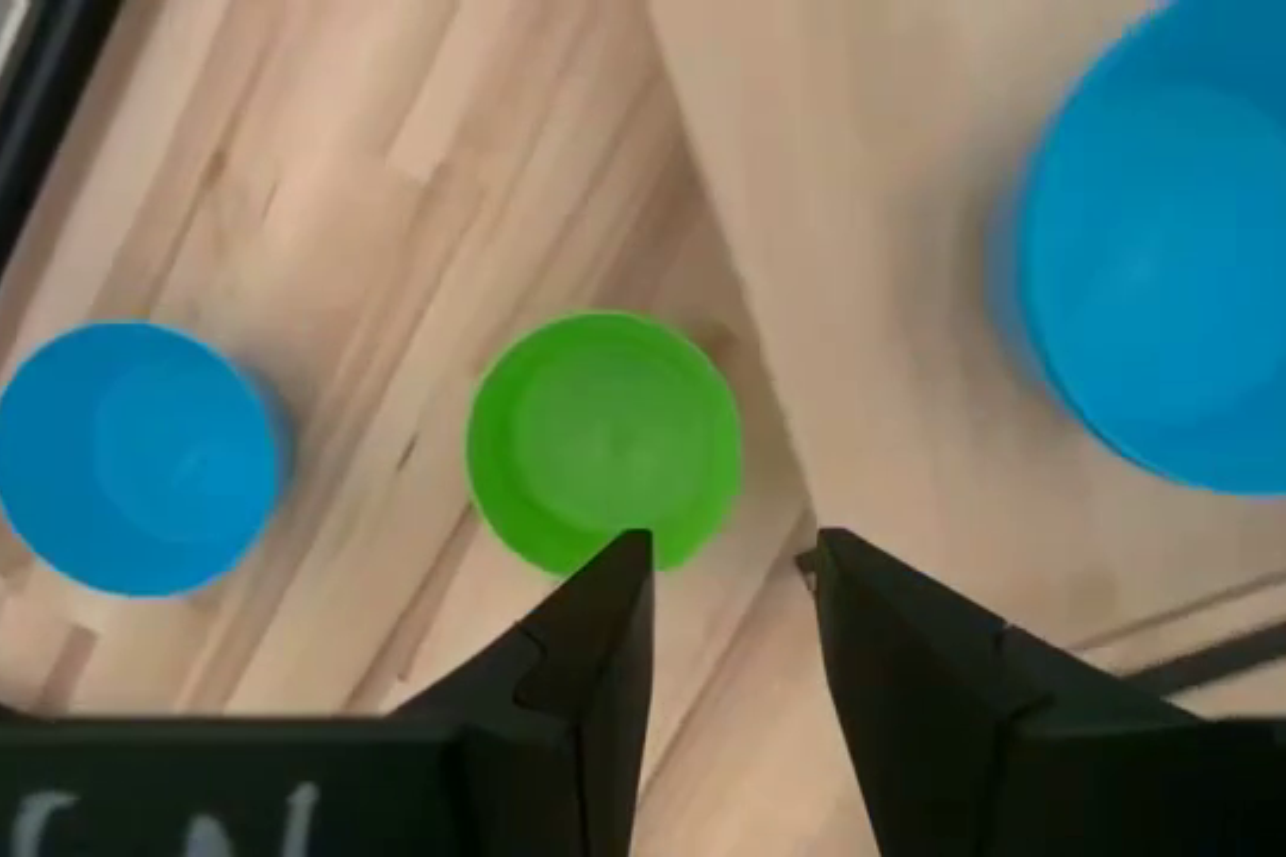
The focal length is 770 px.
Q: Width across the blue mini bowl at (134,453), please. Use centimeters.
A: 11.4 centimeters
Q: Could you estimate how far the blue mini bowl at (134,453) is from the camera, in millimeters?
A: 337 millimeters
